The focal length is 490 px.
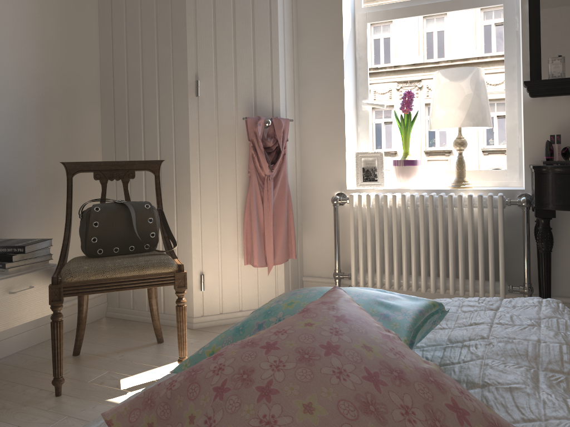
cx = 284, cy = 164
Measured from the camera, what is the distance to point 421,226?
8.45 ft

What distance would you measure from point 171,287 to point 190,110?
3.13ft

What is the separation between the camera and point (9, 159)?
2.31 m

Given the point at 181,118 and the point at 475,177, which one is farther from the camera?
the point at 475,177

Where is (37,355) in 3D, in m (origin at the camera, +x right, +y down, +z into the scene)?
(-1.14, 0.88, 2.26)

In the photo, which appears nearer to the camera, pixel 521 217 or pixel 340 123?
pixel 521 217

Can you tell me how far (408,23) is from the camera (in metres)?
3.00

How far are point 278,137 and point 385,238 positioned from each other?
2.64 feet

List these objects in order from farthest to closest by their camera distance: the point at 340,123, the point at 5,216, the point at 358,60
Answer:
the point at 358,60
the point at 340,123
the point at 5,216

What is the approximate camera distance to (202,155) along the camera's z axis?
2.61 meters

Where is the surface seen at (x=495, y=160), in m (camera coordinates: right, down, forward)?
(1.21, -0.02, 2.81)

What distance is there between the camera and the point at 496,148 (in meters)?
2.81

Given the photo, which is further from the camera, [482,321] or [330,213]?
[330,213]

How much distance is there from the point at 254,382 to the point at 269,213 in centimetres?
216

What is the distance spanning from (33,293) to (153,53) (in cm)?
135

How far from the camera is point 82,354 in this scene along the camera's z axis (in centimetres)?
226

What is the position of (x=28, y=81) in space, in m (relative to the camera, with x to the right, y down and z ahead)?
(-1.26, -0.41, 2.40)

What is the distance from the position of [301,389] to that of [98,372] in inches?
74.2

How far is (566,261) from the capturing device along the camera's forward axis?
8.03 feet

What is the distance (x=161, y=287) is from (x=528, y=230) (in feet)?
6.31

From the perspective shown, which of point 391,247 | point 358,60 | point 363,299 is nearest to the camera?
point 363,299

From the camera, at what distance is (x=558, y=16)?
8.02ft

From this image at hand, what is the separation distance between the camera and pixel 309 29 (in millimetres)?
2992
